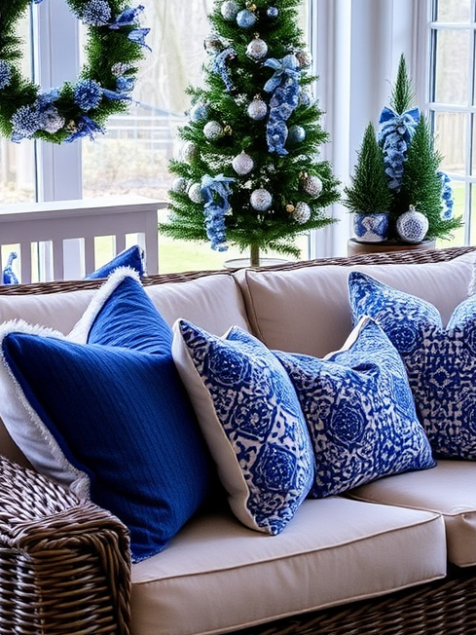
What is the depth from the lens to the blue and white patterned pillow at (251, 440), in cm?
245.1
